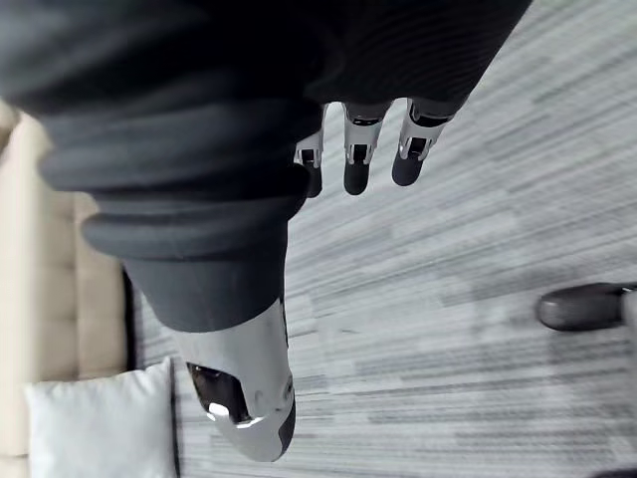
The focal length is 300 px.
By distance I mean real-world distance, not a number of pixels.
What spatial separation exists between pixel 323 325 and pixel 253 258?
2.247 ft

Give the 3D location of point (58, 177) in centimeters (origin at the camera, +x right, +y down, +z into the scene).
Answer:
(-5.0, -1.4, 6.0)

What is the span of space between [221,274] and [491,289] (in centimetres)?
58.9

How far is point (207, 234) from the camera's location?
0.063 m

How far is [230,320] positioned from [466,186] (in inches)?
24.77

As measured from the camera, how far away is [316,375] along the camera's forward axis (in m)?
0.721

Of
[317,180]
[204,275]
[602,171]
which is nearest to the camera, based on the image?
[204,275]

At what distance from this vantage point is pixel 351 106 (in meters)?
0.132

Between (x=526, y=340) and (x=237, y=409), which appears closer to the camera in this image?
(x=237, y=409)

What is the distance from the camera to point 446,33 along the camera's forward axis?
67 millimetres

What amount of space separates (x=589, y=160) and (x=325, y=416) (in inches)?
27.86

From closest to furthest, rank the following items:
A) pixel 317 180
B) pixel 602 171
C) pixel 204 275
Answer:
1. pixel 204 275
2. pixel 317 180
3. pixel 602 171

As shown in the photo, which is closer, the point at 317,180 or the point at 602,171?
the point at 317,180

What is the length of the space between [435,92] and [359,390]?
2.193 feet

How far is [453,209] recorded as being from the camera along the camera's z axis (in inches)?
23.50

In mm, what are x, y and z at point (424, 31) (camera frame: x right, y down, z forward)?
(25, -47, 65)

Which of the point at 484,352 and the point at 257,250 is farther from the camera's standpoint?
the point at 484,352

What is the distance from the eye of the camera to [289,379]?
0.095m

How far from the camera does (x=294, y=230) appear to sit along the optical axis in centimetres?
84.7

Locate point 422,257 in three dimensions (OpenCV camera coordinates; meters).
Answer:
(0.230, 0.014, 0.616)

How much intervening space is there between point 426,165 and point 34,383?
130.4 cm

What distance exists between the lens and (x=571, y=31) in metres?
0.537

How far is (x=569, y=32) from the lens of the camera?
1.768ft
